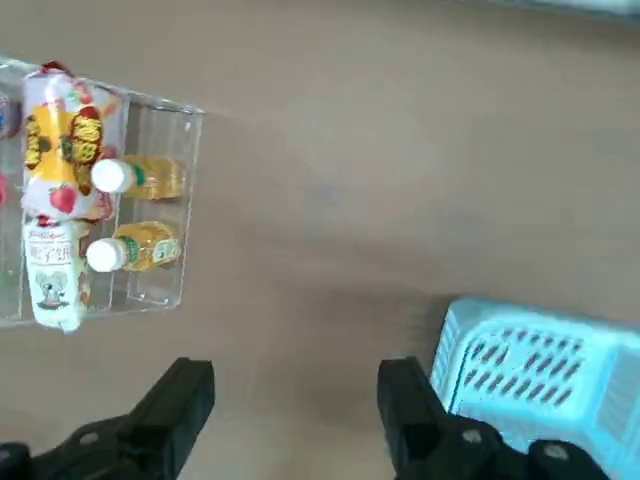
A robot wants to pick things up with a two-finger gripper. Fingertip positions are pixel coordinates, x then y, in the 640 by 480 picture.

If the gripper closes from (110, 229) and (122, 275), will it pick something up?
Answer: Yes

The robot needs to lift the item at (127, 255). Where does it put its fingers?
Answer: [[111, 228], [128, 273]]

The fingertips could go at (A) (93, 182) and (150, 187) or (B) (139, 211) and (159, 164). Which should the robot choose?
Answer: A

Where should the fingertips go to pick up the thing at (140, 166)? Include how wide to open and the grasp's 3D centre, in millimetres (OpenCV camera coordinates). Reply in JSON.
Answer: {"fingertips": [[119, 146], [128, 207]], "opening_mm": 74, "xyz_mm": [-246, -83, 476]}

